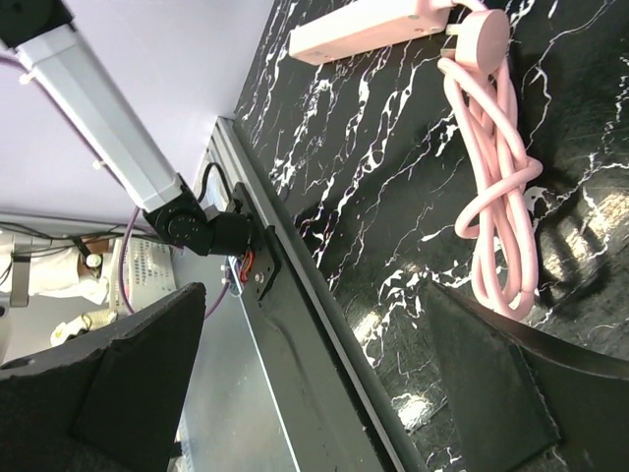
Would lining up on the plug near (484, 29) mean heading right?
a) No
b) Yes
b
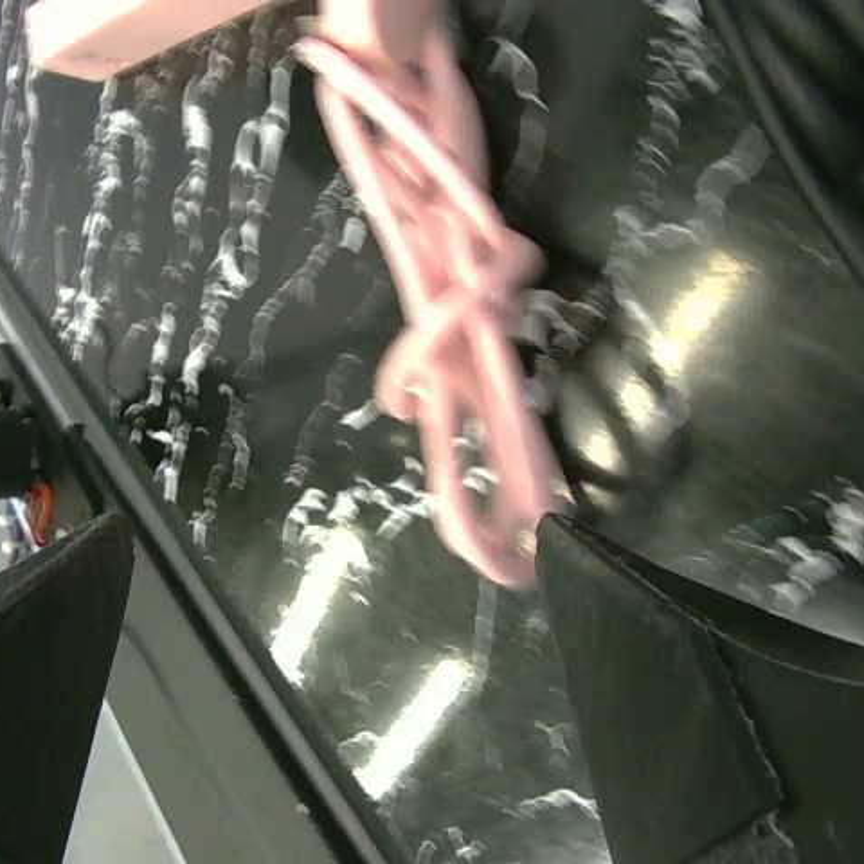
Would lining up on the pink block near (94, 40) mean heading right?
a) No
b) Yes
a
